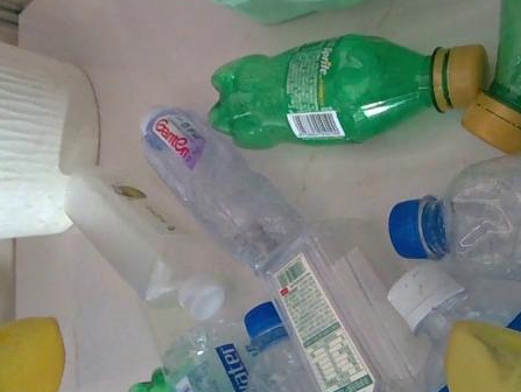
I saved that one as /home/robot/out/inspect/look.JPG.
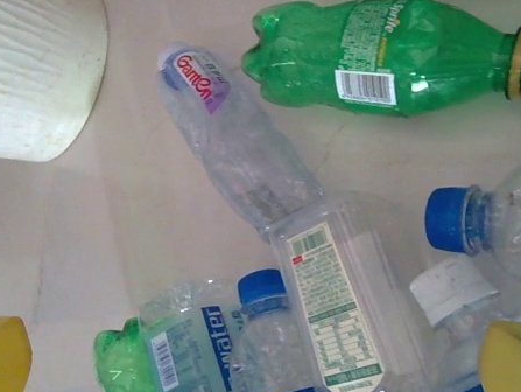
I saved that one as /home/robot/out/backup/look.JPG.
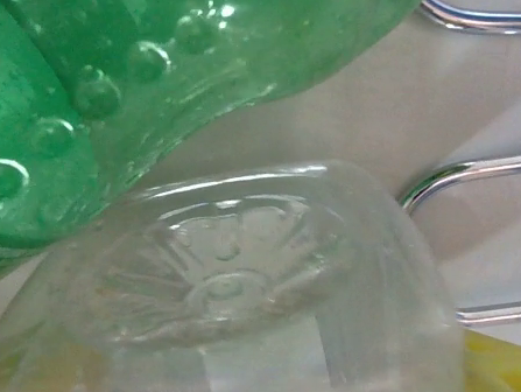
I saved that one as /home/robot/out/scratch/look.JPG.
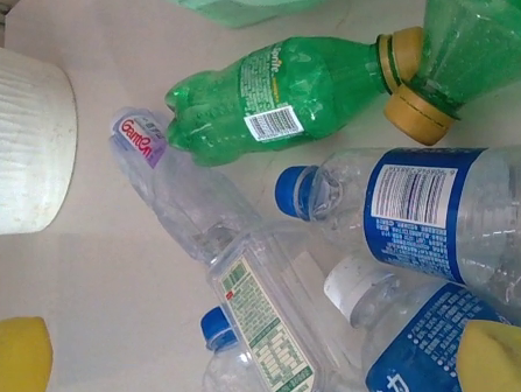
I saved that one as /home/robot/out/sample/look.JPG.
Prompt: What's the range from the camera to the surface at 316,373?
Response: 21.4cm

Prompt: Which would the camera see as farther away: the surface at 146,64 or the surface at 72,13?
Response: the surface at 72,13

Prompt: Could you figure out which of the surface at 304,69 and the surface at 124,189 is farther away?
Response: the surface at 124,189

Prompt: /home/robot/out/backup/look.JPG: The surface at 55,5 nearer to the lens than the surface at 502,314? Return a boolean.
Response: false

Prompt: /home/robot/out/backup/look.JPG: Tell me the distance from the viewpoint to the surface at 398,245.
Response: 22.5cm

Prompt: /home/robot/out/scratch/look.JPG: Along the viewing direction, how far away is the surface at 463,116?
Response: 10.1cm

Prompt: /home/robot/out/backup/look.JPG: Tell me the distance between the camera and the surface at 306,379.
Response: 23.2cm

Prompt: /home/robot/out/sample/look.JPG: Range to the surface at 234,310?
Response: 24.9cm

